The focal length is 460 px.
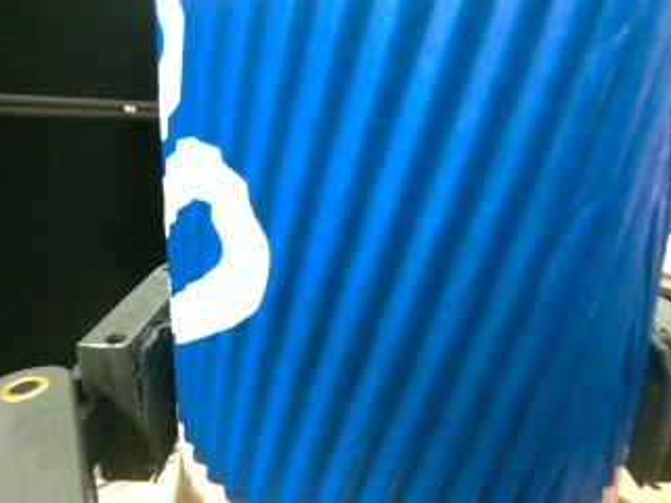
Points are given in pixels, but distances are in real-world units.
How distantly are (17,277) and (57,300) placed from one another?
108 mm

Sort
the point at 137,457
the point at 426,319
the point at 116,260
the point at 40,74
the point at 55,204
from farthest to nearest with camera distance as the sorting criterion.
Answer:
the point at 116,260
the point at 55,204
the point at 40,74
the point at 137,457
the point at 426,319

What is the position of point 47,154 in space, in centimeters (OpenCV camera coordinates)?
(-65.7, -22.3, 104.0)

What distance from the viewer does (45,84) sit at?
3.273 ft

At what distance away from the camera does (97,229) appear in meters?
1.16

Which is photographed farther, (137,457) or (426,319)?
(137,457)

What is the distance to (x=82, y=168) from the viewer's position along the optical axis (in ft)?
3.60

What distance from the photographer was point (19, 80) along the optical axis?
38.09 inches

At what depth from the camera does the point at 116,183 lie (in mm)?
1155

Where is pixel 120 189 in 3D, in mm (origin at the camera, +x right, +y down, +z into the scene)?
(-549, -158, 1167)

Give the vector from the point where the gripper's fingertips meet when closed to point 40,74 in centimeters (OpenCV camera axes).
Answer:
(-64.8, -39.1, 87.5)

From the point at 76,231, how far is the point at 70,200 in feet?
0.27

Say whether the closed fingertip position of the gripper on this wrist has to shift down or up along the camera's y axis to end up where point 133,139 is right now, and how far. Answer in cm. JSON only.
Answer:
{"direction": "up", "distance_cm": 28.9}

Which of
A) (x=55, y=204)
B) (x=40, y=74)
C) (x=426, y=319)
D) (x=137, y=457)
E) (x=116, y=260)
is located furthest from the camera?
(x=116, y=260)

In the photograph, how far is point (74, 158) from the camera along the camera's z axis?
1.08 m

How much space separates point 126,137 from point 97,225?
23.5 cm

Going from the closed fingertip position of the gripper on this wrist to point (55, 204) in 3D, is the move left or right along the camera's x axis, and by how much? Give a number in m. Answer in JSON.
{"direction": "left", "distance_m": 0.676}

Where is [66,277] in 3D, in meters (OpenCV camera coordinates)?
(-0.678, 0.066, 1.150)

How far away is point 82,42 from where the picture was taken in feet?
3.34

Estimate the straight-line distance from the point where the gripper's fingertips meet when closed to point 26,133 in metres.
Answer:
1.16

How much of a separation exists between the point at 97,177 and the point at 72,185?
5.9cm

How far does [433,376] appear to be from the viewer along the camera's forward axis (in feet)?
0.17

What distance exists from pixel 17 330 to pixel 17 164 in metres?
0.41

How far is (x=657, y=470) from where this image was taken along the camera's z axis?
69 millimetres

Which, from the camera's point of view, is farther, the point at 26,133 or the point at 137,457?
the point at 26,133

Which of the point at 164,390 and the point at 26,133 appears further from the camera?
the point at 26,133

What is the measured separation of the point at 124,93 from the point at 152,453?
1213mm
